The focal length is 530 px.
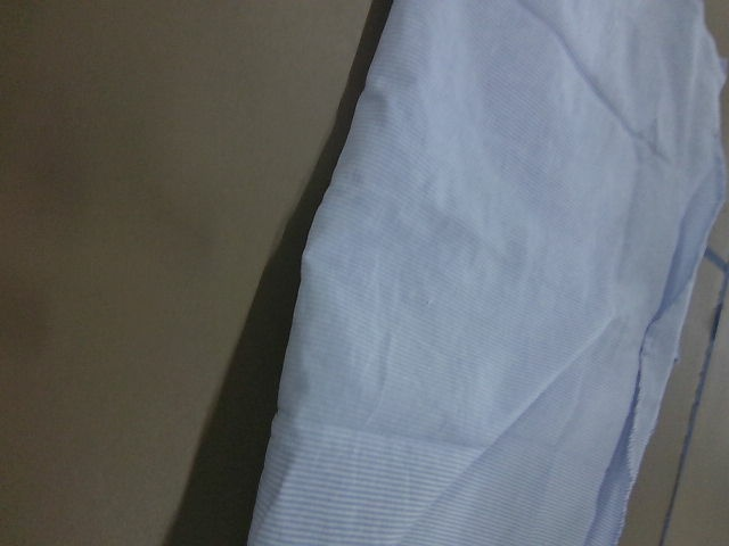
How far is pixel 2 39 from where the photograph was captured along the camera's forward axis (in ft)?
0.59

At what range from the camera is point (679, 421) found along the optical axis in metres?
0.49

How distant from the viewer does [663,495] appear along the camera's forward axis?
19.33 inches

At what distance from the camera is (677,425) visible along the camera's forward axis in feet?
1.62

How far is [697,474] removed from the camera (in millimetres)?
532
